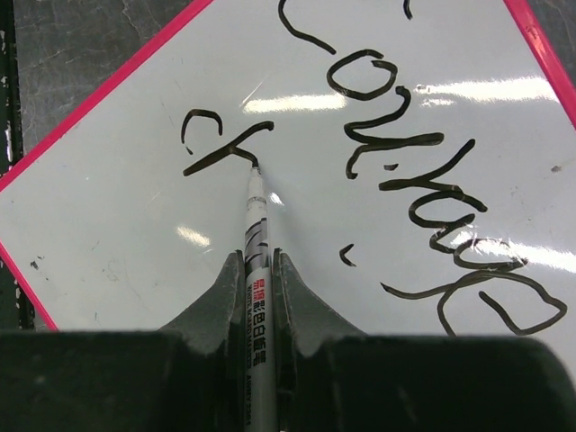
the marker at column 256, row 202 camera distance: 16.1 cm.
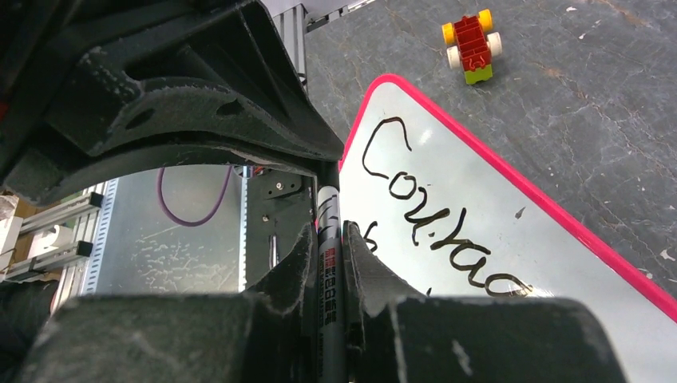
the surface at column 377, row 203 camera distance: 27.6 cm.
